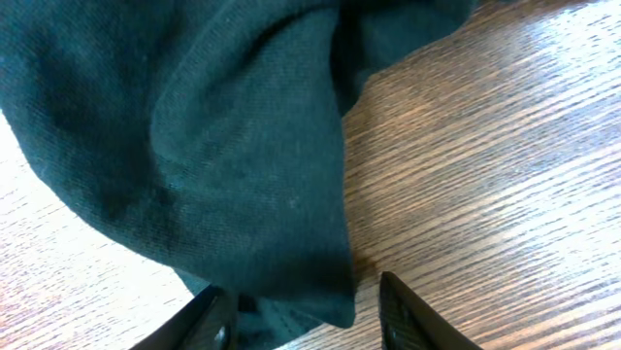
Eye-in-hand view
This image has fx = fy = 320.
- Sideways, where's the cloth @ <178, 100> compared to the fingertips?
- Left by 3 centimetres.
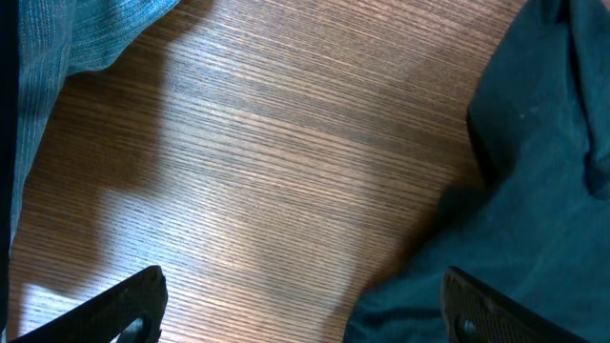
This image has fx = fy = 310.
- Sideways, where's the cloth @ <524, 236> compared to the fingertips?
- Right by 12 centimetres.
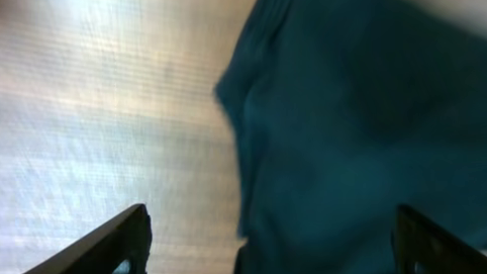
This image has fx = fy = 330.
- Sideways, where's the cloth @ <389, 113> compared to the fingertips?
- Right by 6 centimetres.
